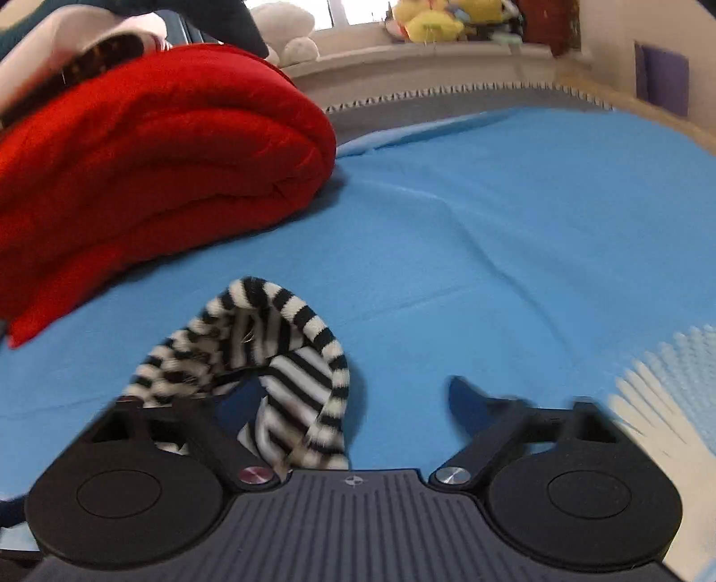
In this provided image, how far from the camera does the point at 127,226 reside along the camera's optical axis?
0.318 meters

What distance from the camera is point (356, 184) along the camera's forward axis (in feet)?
1.331

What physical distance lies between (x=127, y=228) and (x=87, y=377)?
173 millimetres

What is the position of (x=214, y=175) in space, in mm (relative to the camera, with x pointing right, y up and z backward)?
(-143, 128, -311)

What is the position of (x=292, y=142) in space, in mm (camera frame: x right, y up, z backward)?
(-62, 163, -317)

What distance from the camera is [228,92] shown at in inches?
10.44

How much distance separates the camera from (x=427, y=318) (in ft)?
0.774

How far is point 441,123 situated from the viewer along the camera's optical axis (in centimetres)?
49.5

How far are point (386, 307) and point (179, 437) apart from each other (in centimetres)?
19.1

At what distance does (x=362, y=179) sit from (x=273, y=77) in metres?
0.173

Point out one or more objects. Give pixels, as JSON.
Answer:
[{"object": "white fringe", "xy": [648, 403]}]

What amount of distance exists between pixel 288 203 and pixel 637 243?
37.3 centimetres

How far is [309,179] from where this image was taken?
14.23 inches

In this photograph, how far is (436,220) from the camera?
316 millimetres

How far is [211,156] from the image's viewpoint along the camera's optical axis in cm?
29.0

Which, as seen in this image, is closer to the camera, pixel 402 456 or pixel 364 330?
pixel 402 456

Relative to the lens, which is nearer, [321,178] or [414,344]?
[414,344]

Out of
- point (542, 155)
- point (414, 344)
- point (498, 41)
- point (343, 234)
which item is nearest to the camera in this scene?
point (414, 344)
